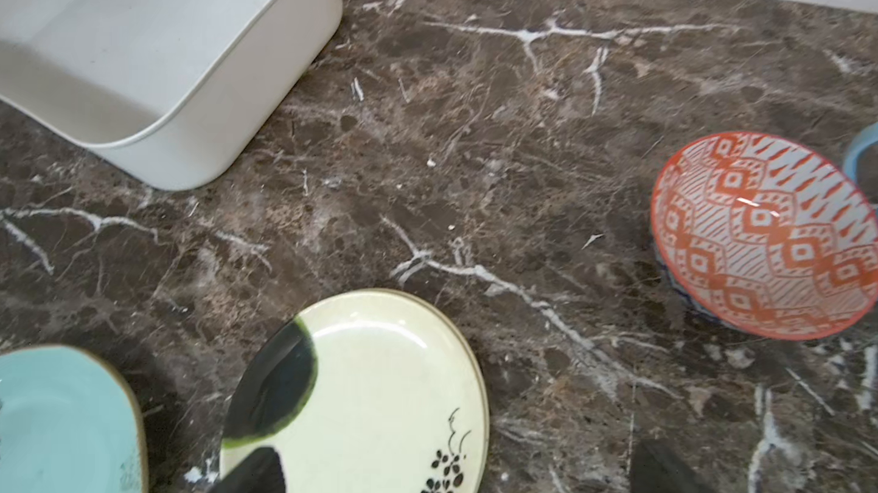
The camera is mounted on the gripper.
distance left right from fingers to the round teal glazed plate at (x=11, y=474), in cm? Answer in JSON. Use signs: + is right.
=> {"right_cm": -28.1}
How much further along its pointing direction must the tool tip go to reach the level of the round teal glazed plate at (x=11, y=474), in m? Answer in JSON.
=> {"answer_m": 0.107}
